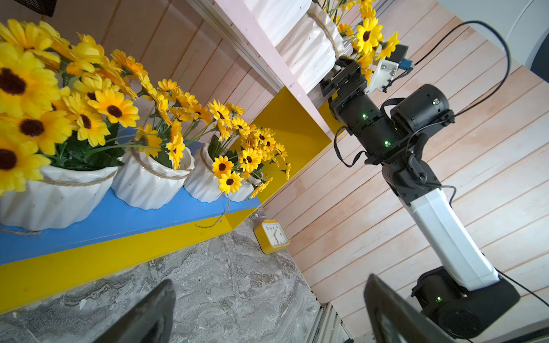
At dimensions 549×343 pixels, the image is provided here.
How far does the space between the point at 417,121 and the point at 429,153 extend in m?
0.466

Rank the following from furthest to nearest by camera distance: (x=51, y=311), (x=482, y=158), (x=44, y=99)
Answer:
(x=482, y=158) > (x=51, y=311) > (x=44, y=99)

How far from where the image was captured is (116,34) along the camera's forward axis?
14.66 inches

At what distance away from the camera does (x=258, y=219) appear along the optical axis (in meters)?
0.773

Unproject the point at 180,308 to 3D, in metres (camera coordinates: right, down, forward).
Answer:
(-0.171, 0.239, 0.368)

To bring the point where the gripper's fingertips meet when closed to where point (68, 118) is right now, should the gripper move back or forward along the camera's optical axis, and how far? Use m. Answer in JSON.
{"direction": "forward", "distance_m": 0.043}

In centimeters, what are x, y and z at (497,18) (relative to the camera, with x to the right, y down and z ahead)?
(61.9, -40.1, 52.4)

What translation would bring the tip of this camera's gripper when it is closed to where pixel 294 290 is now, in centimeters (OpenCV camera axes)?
(8.4, 31.9, 56.4)

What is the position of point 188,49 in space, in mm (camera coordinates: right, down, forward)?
(-199, -290, 471)

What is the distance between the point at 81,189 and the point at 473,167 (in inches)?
36.06

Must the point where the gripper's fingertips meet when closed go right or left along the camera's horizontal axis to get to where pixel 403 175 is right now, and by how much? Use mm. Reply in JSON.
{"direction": "right", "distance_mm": 218}

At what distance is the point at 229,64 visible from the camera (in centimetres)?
57.0

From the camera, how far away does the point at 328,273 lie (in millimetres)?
798

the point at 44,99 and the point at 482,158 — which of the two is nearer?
the point at 44,99

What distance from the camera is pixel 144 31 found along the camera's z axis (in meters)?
0.394

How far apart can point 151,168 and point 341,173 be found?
70.1cm

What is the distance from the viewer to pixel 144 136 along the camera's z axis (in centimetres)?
21.2

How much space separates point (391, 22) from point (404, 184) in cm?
70.7

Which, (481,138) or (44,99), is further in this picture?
(481,138)

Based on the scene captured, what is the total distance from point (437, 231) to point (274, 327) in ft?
1.419

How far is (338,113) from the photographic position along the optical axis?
360 millimetres

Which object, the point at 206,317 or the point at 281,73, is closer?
the point at 281,73

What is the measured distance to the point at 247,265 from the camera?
22.39 inches

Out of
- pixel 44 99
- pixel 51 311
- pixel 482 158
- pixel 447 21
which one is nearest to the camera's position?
pixel 44 99

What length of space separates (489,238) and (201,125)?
86.0 centimetres

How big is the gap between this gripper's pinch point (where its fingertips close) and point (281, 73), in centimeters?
16.7

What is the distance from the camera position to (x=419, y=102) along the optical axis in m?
0.300
